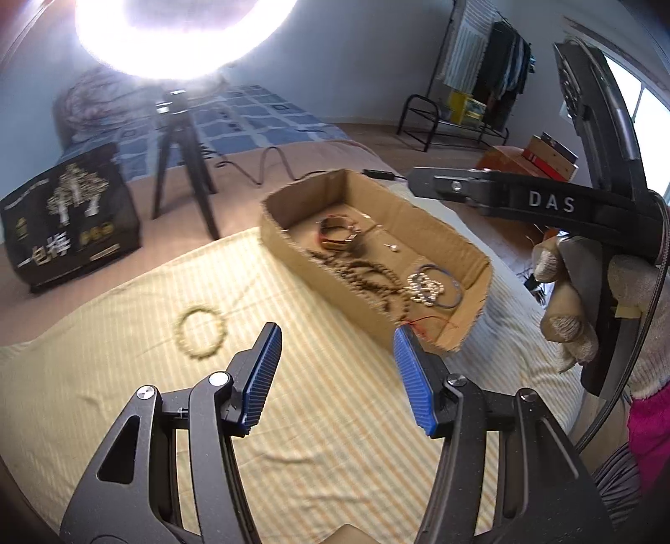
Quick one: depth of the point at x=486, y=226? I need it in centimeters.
The depth is 114.1 cm.
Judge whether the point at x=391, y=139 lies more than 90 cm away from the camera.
yes
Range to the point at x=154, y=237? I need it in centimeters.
30.2 cm, roughly.
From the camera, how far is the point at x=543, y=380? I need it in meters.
About 0.248 m from the camera.
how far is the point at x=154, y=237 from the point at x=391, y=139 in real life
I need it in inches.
~70.1 in
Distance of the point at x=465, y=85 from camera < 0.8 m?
no
